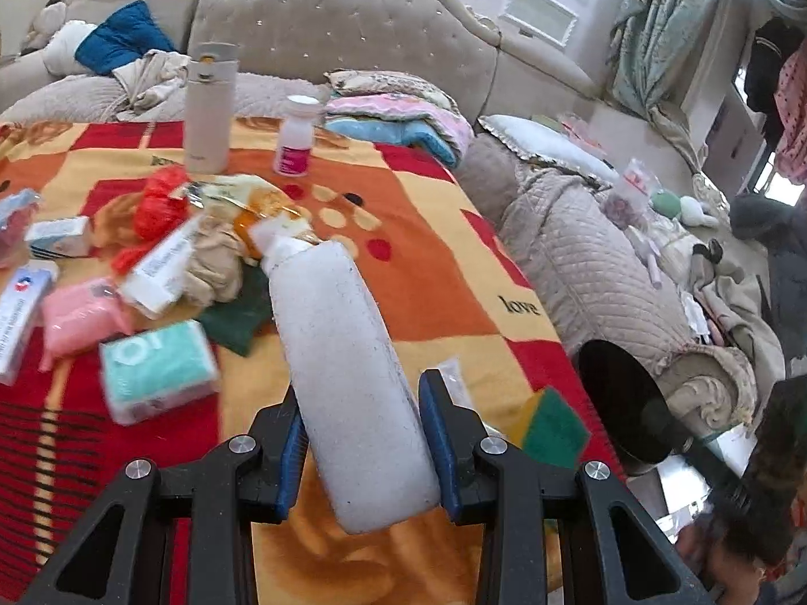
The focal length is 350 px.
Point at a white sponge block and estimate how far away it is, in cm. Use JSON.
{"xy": [370, 450], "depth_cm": 8.4}
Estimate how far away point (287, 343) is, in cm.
10.1
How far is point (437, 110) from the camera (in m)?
1.044
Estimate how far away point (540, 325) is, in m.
0.371
